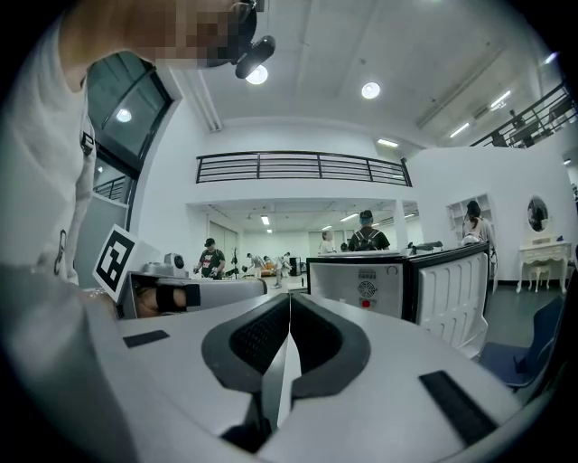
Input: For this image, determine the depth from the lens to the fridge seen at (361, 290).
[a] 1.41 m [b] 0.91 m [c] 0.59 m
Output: c
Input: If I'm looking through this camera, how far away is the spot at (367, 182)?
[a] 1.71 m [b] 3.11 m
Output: b
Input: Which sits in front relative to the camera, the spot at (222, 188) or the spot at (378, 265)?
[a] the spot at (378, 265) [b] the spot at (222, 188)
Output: a
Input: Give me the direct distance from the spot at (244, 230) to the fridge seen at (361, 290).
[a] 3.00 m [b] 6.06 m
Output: b
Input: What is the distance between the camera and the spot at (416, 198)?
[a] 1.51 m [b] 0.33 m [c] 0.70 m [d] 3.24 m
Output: d
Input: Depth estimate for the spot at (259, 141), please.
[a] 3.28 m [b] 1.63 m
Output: a
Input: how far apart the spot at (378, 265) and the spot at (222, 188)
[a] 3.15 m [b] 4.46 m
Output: a
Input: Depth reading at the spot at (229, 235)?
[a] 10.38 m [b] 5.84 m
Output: b
